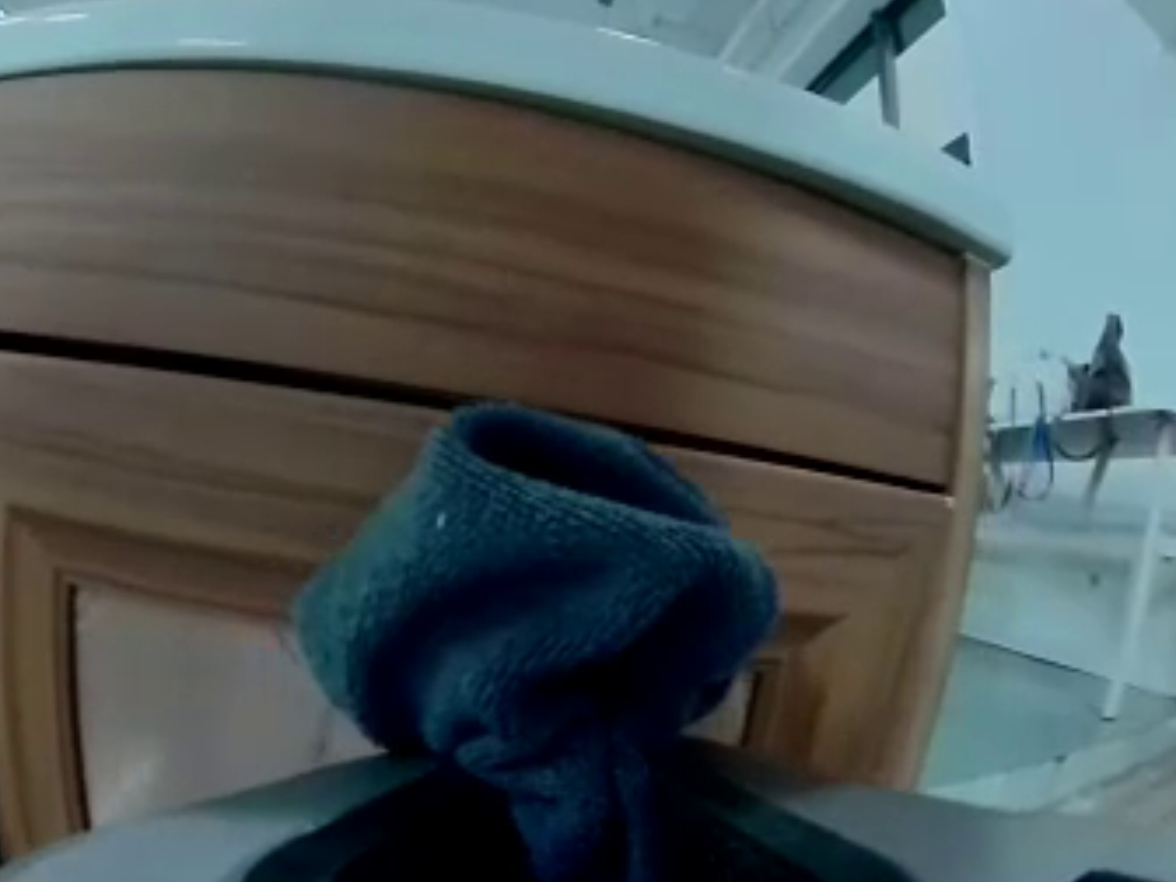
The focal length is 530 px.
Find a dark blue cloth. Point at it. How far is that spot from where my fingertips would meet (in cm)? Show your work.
Where the fingertips would meet: at (599, 719), depth: about 11.0 cm
Dark blue cloth: at (544, 603), depth: about 7.5 cm
Forward = object depth - fingertip depth = 7.5 - 11.0 = -3.5 cm
Right of the fingertips: about -1.1 cm
Down from the fingertips: about -3.5 cm
Straight-line distance = sqrt(forward^2 + right^2 + down^2) = sqrt((-3.5)^2 + (-1.1)^2 + (-3.5)^2) = 5.1 cm
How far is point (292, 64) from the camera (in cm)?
9.6
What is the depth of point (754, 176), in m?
0.118
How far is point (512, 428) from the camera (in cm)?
8.3
